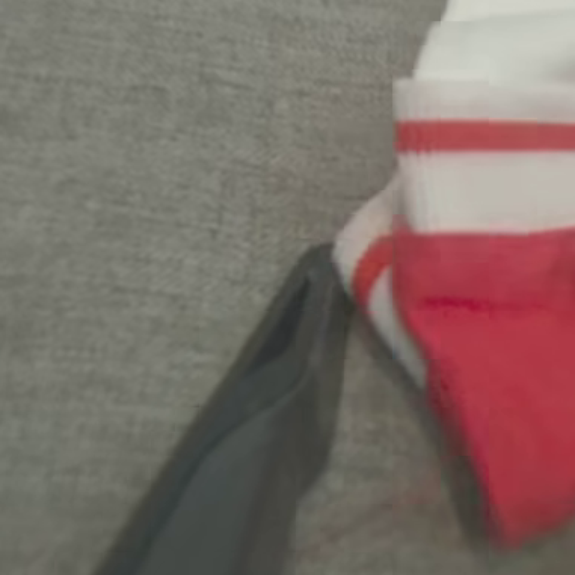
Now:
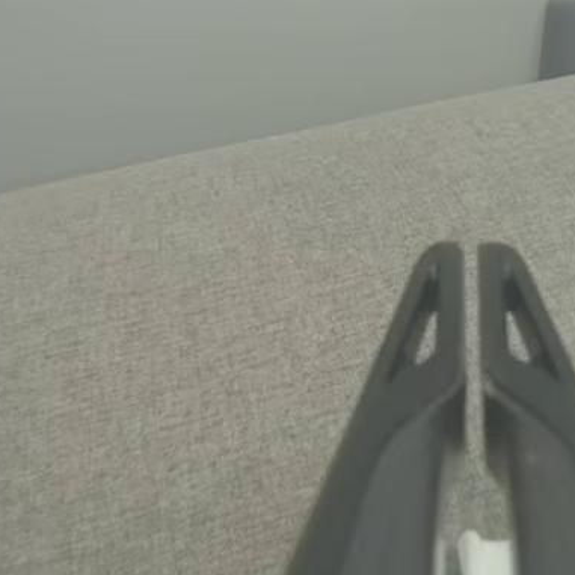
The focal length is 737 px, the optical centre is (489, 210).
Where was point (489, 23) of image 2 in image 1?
out of view
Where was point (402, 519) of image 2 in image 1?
on the gripper
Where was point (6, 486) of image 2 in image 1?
out of view
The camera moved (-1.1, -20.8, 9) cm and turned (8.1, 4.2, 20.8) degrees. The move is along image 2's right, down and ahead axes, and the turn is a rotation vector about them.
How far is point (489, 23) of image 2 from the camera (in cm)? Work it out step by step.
In image 1: out of view, so can't triangulate
Depth by eye ~ 56.0 cm
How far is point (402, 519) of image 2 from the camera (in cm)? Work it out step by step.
In image 1: it moves with the camera, so can't triangulate
Depth by eye ~ 6.7 cm
